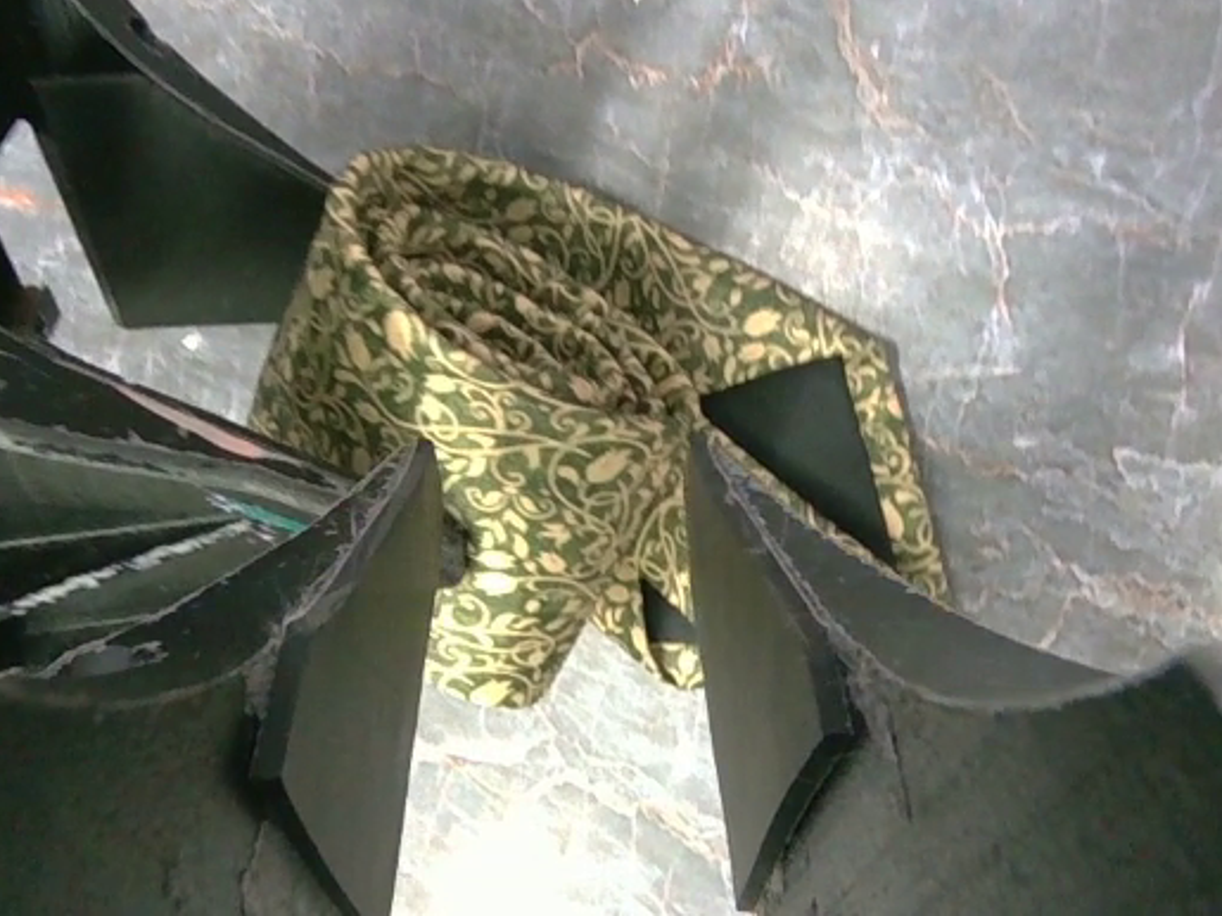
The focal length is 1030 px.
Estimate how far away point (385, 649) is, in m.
0.098
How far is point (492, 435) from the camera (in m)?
0.158
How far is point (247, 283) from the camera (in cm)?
22.2
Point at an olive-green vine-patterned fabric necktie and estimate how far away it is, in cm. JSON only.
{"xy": [468, 328], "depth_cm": 16.5}
